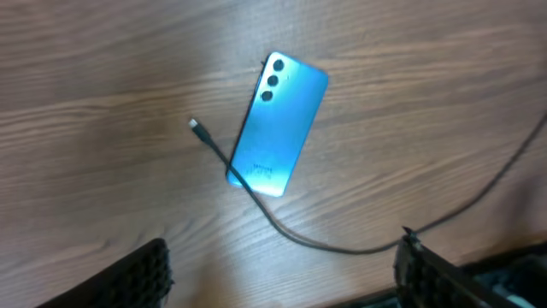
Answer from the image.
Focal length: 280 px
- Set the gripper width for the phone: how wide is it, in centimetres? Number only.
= 7.4
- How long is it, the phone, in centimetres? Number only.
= 15.4
